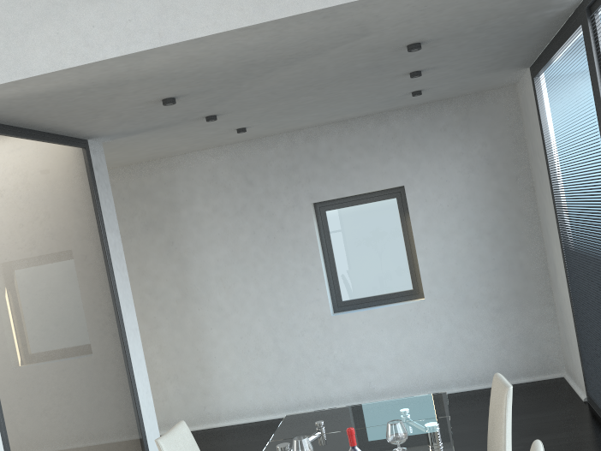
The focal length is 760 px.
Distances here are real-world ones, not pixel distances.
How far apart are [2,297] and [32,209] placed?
0.69m

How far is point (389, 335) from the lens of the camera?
717 centimetres

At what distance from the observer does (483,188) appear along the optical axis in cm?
699

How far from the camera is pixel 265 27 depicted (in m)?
3.41

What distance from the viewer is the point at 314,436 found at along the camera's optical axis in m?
3.83

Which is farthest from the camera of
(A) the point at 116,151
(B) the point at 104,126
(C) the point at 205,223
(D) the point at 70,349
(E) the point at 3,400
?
(C) the point at 205,223

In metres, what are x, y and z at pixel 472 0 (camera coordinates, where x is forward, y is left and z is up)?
(3.61, -0.81, 1.06)

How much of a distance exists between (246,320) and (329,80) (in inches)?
124

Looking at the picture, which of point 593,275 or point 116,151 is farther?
point 116,151

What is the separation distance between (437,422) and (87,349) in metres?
2.39

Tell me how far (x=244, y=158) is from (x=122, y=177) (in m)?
1.25

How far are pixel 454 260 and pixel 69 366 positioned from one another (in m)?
3.77

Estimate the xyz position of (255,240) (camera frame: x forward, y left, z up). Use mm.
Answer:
(7345, 435, -142)

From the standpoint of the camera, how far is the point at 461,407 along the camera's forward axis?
21.4 feet

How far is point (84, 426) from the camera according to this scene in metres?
4.66

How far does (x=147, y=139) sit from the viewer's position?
6.07 m

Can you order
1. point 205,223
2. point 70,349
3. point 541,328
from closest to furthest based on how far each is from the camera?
point 70,349, point 541,328, point 205,223

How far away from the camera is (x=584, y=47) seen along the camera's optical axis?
4.23 metres

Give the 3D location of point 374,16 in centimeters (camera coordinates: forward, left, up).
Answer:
(357, -34, 97)

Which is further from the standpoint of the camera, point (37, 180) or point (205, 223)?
point (205, 223)

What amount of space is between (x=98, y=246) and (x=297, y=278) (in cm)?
240

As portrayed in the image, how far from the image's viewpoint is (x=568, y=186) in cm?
523

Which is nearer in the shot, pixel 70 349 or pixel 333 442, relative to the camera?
pixel 333 442
